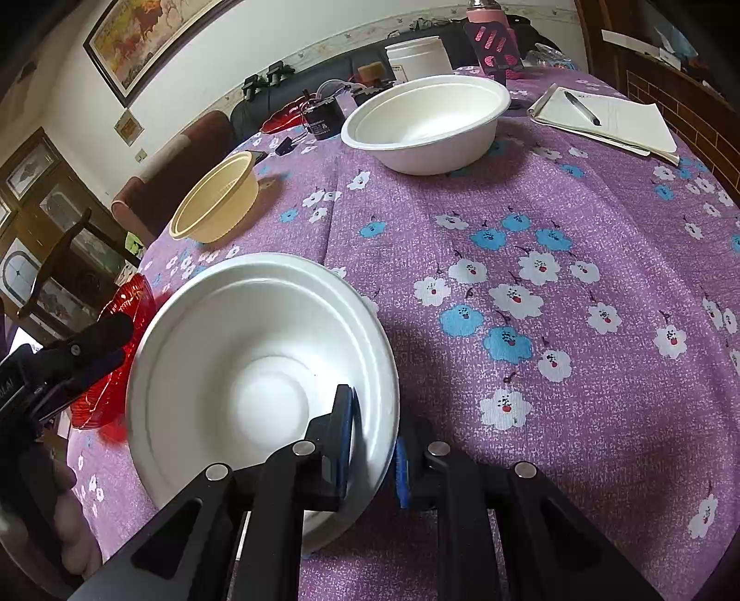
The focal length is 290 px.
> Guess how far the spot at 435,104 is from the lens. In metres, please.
It's 0.222 m away.
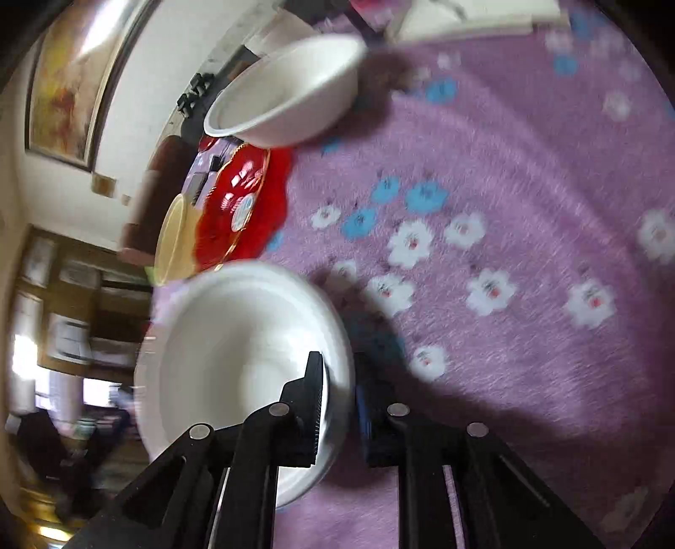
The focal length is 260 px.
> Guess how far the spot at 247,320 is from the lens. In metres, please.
It's 0.157 m away.
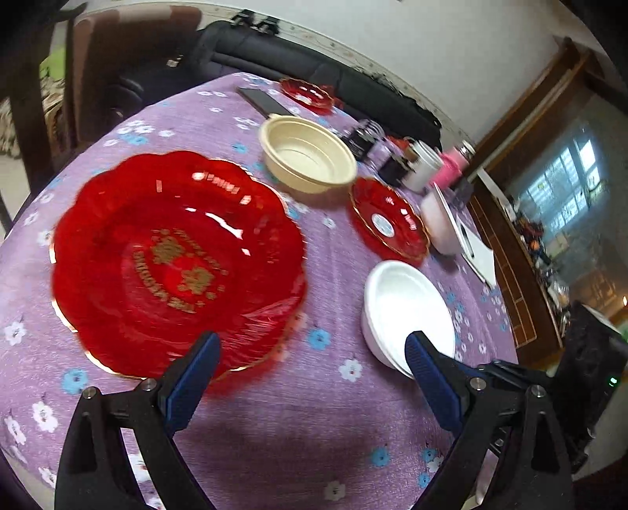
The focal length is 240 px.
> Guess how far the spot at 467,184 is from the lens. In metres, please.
It's 0.463 m away.
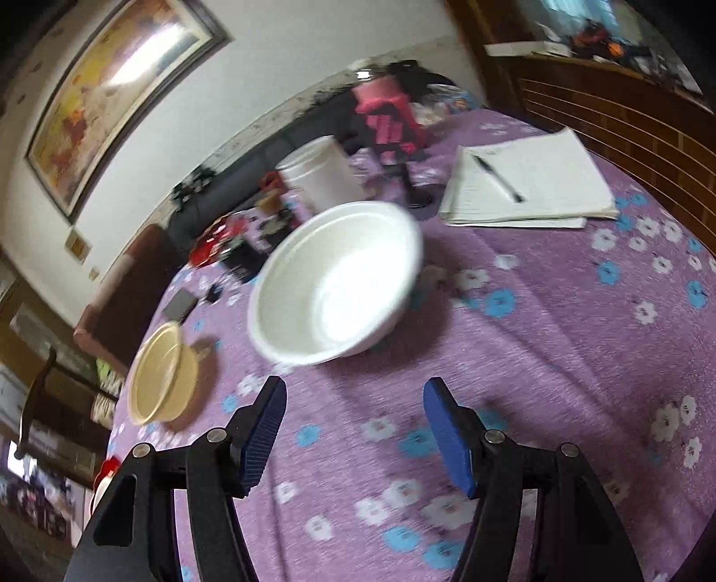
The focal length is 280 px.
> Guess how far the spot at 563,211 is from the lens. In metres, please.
It's 0.180 m away.
